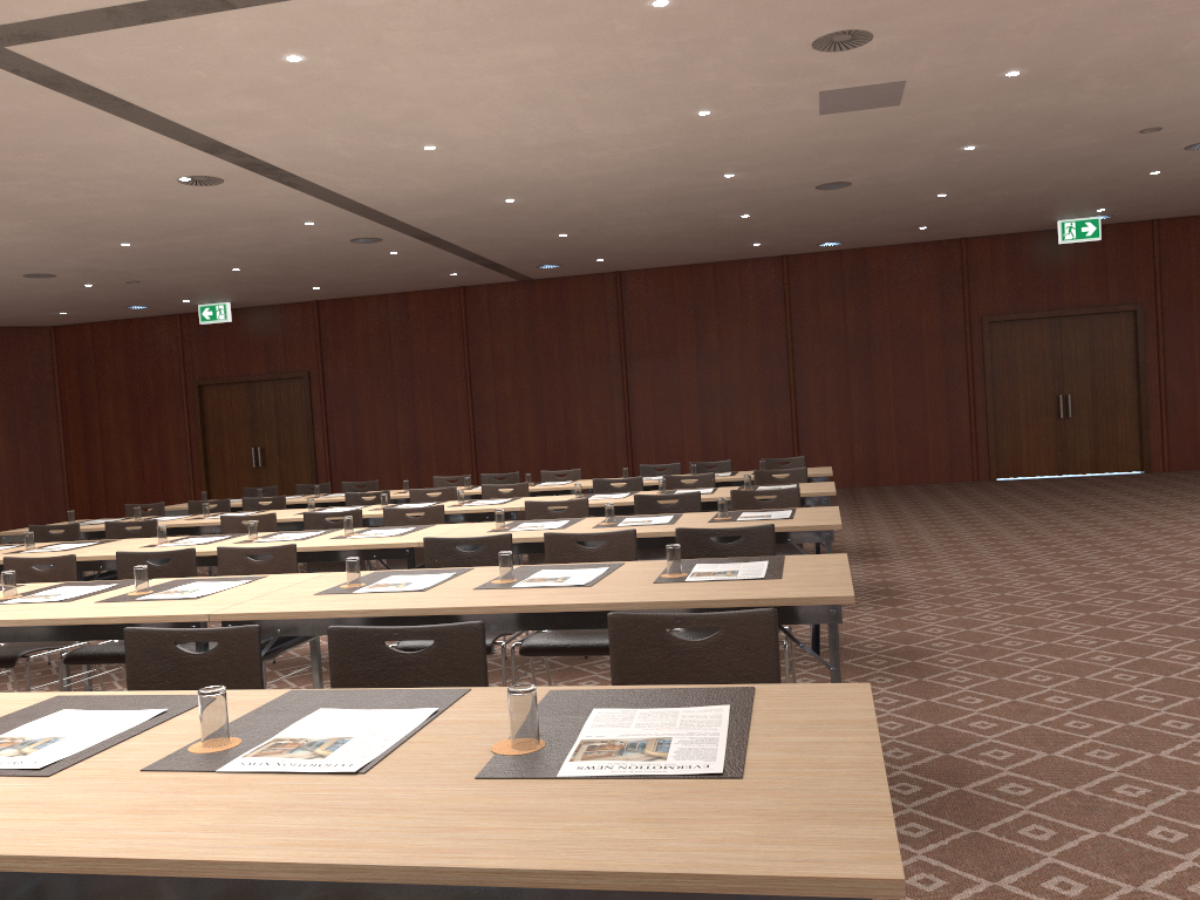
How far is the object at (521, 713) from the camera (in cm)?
195.4
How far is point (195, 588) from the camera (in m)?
4.38
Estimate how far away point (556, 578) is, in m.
4.04
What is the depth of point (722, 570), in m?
3.92
